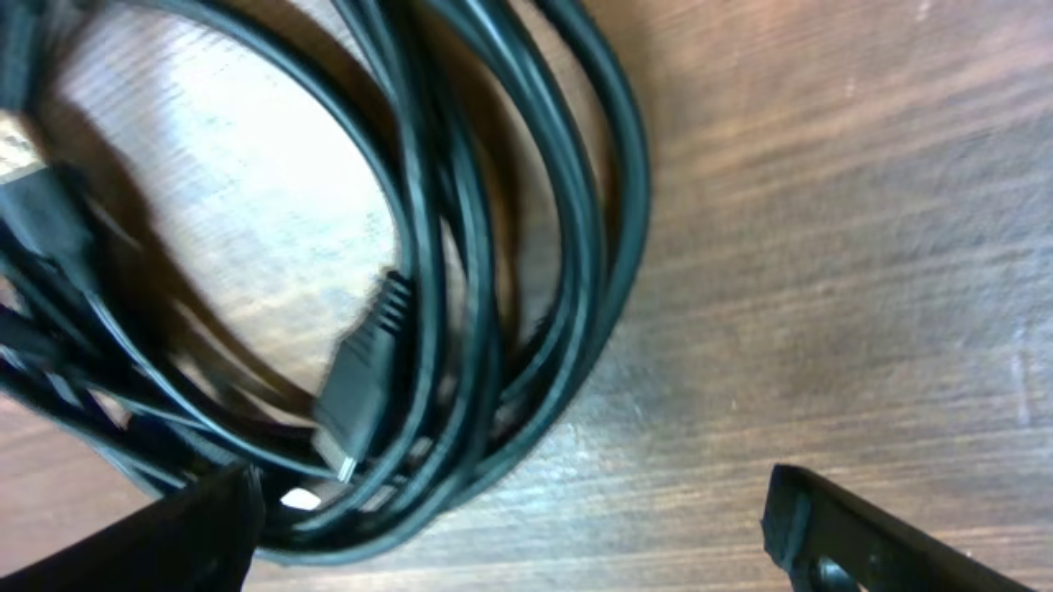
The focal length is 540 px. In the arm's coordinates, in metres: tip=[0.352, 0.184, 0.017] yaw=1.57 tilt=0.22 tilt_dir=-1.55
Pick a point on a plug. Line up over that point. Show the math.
Plug: at (364, 380)
Spot straight below the gripper: (540, 424)
Offset right in the picture ~ -0.036 m
Offset up in the picture ~ 0.008 m
Picture right, in the arm's axes = (cos(yaw), sin(yaw)) = (cos(1.57), sin(1.57)) = (0.001, 1.000)
Picture up, in the arm's axes = (-sin(yaw), cos(yaw)) = (-1.000, 0.001)
Move = offset right * picture right + offset up * picture up = -0.036 * (0.001, 1.000) + 0.008 * (-1.000, 0.001) = (-0.008, -0.036) m
Target = tip + move = (0.352, 0.184) + (-0.008, -0.036) = (0.344, 0.148) m
Distance to move = sqrt((-0.008)**2 + (-0.036)**2) = 0.037 m
Lined up before the move (within 0.02 m)? 0.037 >= 0.02, so no
